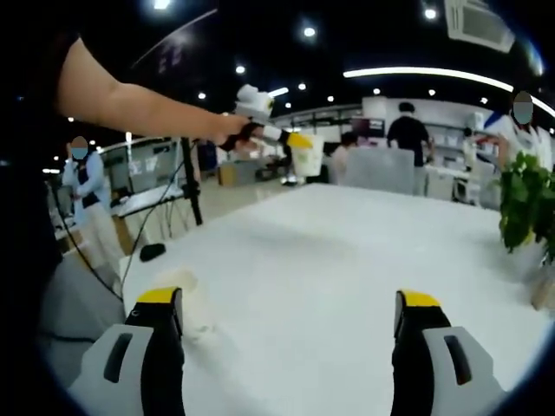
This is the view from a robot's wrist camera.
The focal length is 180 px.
Depth-wise, of the point at x=297, y=269 and the point at x=177, y=281, the nearer is the point at x=177, y=281.
Looking through the camera, the point at x=192, y=313 is about 18 cm away.
Looking through the camera, the point at x=373, y=307 is about 26 cm away.
From the look of it, the point at x=319, y=357 is 19 cm from the camera.
The point at x=333, y=198 and the point at x=319, y=357 sit about 78 cm from each other.
